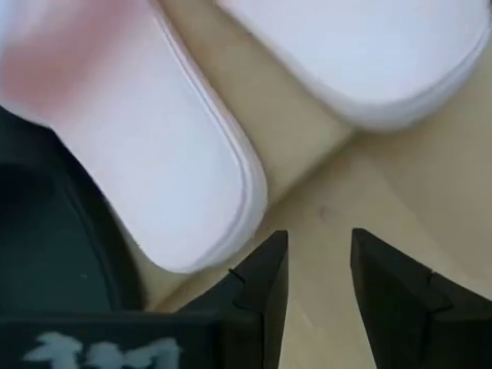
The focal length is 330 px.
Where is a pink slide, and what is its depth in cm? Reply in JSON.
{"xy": [92, 72], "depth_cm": 17.2}
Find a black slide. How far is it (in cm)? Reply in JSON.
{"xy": [44, 261], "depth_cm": 19.1}
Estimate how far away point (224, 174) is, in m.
0.153
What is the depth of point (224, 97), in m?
0.188
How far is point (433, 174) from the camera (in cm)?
19.7
